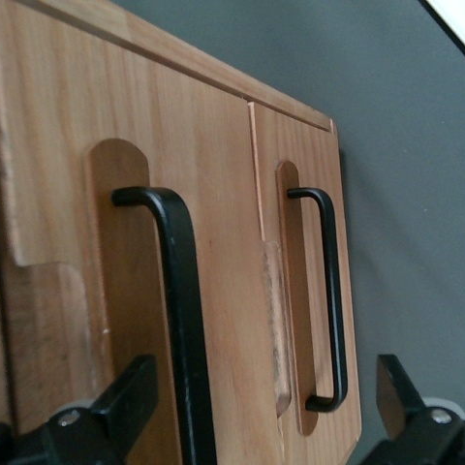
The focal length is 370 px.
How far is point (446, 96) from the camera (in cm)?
33.7
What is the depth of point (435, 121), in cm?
34.4
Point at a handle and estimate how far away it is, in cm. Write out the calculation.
Location: (169, 208)
Opposite edges: (145, 187), (214, 444)
Apparent size = √((214 - 145)² + (444 - 187)²) = 266 px
Physical size ≈ 10.3 cm
Depth = focal length · physical size / apparent size = 370 · 10.3 / 266 = 14.3 cm
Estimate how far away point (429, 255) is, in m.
0.357
